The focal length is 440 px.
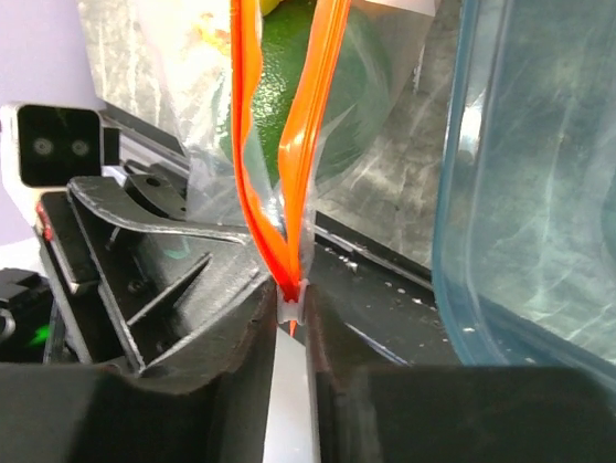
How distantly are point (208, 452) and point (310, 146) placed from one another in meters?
0.090

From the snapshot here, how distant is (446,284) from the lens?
0.276m

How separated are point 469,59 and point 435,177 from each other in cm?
6.7

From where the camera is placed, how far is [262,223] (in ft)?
0.456

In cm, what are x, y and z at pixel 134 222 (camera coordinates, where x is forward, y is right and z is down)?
(17.6, -7.1, -0.4)

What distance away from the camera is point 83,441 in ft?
0.101

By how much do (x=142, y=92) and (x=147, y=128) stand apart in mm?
44

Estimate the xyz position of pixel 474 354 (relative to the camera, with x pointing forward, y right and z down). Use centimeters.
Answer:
(27.9, 10.8, 7.9)

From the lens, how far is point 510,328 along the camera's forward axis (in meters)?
0.254

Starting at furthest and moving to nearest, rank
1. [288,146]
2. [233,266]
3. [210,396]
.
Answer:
1. [233,266]
2. [288,146]
3. [210,396]

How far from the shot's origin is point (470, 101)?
22.5cm

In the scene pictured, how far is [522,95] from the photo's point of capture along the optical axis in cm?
20.6

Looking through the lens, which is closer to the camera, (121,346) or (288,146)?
(288,146)

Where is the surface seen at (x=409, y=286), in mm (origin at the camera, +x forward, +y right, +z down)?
(300, 70, 38)

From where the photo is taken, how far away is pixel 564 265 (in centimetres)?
21.8

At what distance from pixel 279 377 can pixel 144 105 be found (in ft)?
1.137

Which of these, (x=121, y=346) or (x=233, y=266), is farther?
(x=121, y=346)

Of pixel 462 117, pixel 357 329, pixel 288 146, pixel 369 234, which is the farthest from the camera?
pixel 357 329

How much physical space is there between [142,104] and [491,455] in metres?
0.541

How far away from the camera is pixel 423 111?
0.810 ft

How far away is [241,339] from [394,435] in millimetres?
66

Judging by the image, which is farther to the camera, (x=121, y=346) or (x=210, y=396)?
(x=121, y=346)

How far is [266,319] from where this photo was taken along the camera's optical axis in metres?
0.115
